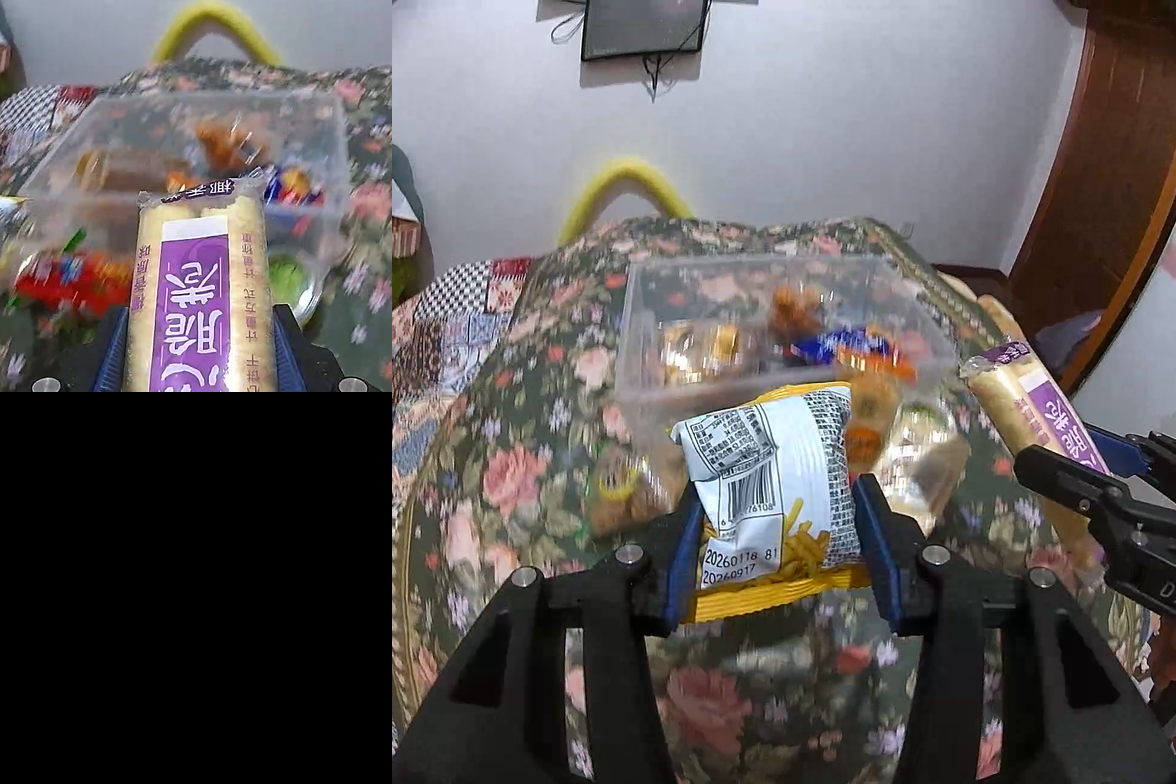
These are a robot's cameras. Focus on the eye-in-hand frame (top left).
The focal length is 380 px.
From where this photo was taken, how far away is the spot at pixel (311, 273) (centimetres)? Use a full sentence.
From where the picture was taken, the spot at pixel (311, 273) is about 23.1 cm away.
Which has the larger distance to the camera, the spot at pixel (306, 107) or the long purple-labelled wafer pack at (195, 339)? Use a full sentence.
Between the long purple-labelled wafer pack at (195, 339) and the spot at pixel (306, 107), the one that lies farther from the camera is the spot at pixel (306, 107).
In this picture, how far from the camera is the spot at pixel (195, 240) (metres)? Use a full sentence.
The spot at pixel (195, 240) has a depth from the camera of 0.120 m.
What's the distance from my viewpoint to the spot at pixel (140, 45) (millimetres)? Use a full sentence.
From the lens, the spot at pixel (140, 45) is about 1474 mm away.
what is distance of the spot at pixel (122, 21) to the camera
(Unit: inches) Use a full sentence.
The z-distance from the camera to the spot at pixel (122, 21) is 55.9 in.
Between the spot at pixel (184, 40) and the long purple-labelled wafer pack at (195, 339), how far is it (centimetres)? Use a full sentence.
The straight-line distance between the long purple-labelled wafer pack at (195, 339) and the spot at pixel (184, 40) is 148.3 cm.
